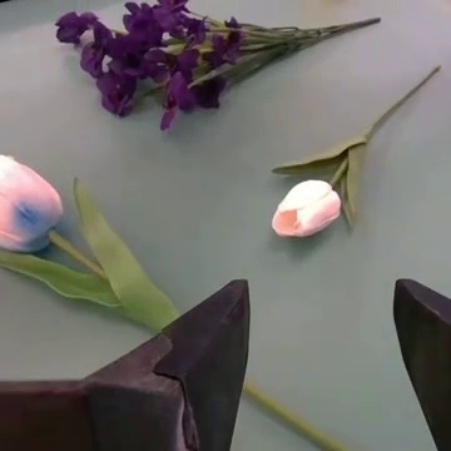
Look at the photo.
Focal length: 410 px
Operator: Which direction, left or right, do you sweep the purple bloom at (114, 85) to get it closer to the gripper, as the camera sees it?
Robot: right
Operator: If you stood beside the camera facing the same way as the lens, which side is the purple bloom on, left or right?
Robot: left
